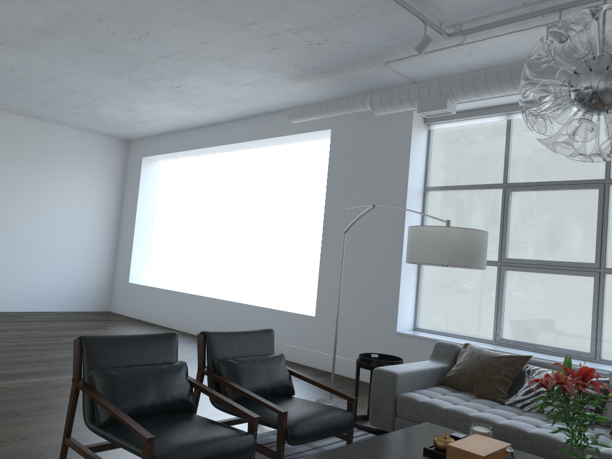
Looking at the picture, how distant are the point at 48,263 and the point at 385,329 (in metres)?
6.31

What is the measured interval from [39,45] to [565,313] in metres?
16.9

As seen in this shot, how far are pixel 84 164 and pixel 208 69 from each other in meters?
4.73

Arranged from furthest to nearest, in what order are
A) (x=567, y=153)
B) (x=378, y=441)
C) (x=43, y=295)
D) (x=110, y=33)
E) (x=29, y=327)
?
(x=43, y=295)
(x=29, y=327)
(x=110, y=33)
(x=378, y=441)
(x=567, y=153)

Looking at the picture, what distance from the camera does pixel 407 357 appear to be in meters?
5.39

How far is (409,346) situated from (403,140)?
85.6 inches

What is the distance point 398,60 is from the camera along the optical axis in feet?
16.6

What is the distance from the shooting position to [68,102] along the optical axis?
7.67 metres

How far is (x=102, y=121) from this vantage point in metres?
8.66

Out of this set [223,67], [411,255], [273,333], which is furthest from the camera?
[223,67]

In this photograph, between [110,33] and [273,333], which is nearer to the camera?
[273,333]

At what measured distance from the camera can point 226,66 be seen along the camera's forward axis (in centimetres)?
565

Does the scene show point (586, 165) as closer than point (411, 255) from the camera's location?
No

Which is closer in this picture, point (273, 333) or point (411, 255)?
point (411, 255)

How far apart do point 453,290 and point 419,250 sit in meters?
13.3

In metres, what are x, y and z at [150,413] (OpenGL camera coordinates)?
(-0.87, -1.03, -2.96)

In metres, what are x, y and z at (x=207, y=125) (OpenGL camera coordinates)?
(-1.55, 1.63, -8.29)

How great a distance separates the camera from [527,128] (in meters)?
17.9

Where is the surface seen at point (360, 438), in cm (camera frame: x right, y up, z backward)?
(38, -148, -377)

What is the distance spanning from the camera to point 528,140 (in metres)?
18.2

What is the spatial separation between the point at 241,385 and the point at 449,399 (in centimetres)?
137

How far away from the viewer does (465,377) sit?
378 cm

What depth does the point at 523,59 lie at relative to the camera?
15.8 ft
